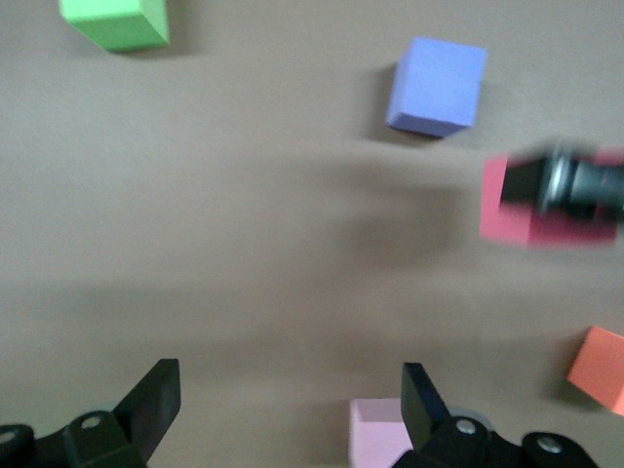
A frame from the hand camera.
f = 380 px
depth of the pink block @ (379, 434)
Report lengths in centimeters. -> ~33.4 centimeters.
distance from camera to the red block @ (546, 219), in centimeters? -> ~19.5 centimeters.
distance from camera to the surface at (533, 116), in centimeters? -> ~35.9 centimeters.
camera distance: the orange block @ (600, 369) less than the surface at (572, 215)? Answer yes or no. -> No.
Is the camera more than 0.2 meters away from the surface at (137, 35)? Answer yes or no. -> Yes.
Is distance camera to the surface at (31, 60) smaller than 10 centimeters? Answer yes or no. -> No.
